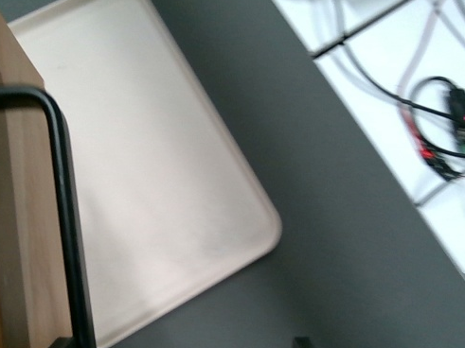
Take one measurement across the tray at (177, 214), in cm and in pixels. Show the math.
Physical size ≈ 39.3 cm
Opposite edges: (30, 14), (195, 294)
Size in pixels = √((195 - 30)² + (294 - 14)²) = 325 px
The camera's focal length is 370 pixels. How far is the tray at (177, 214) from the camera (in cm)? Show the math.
Distance from the camera = focal length × physical size / size in pixels = 370 × 39.3 / 325 = 44.7 cm
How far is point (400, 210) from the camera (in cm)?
45.0
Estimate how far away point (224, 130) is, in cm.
44.5
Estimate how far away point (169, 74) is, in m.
0.448
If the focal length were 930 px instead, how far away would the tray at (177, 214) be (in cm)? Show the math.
Distance from the camera = focal length × physical size / size in pixels = 930 × 39.3 / 325 = 112.5 cm
